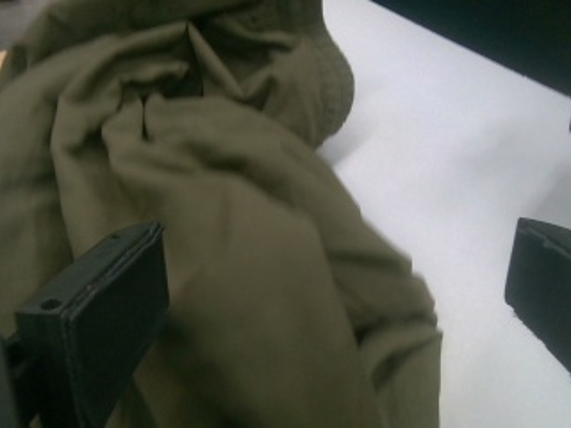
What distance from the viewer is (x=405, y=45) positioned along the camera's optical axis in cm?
44.6

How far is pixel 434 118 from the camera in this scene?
1.154ft

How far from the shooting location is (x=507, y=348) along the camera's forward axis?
0.694ft

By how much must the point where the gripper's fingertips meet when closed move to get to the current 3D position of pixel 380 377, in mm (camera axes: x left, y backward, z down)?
(-34, -73, 72)

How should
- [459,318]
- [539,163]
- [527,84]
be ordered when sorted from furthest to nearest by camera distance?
[527,84]
[539,163]
[459,318]

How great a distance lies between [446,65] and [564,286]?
41.1 centimetres

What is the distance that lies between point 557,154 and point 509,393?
9.35 inches

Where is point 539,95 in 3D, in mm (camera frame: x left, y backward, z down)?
(-271, -401, -126)

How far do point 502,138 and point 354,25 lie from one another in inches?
9.05

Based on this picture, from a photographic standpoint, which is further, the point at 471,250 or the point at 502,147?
the point at 502,147

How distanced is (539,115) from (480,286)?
23.8 centimetres

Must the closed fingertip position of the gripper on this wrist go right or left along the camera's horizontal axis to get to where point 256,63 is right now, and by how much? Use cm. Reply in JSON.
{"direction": "left", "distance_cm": 3.1}

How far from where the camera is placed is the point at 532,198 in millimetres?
294

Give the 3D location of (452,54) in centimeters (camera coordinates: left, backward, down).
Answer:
(-19.4, -44.3, -18.6)

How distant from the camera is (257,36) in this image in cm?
23.0

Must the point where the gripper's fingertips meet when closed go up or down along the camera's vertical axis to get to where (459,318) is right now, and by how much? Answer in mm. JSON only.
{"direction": "down", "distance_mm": 53}

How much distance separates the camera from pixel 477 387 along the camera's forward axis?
0.196 metres

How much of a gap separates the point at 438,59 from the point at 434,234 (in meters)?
0.262

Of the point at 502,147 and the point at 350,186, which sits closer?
the point at 350,186

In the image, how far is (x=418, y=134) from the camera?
0.333 m

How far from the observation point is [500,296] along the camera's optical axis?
0.233 metres

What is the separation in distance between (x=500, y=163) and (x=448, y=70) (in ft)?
0.493

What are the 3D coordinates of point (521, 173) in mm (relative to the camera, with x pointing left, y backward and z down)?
(-195, -313, -33)

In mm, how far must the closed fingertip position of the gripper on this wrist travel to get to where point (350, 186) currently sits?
176

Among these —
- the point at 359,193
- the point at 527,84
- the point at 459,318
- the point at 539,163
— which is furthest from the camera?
the point at 527,84

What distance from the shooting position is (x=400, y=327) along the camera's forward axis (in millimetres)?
195
